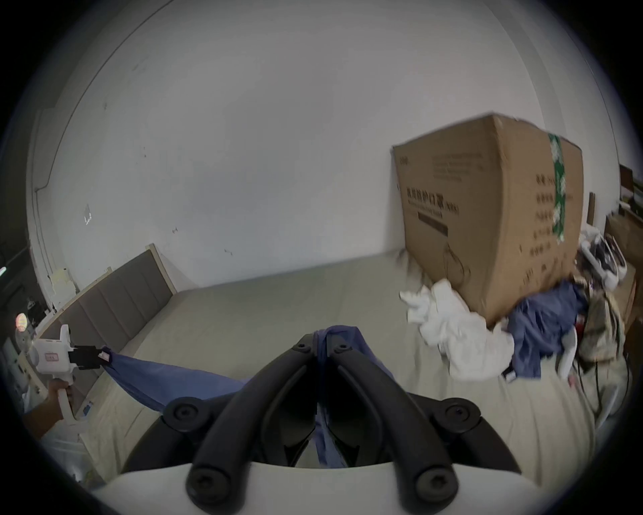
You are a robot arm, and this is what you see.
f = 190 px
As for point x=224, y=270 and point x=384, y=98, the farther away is point x=224, y=270.
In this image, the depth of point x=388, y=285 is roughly 65.5cm.
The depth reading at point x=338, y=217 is 87.8cm.
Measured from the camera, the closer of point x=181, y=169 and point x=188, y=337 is point x=188, y=337.
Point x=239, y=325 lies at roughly 62.5cm from the camera.
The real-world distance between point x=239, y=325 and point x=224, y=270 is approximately 50.6cm.
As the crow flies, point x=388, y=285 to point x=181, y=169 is 116.9cm.
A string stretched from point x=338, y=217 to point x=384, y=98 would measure 61.7cm.
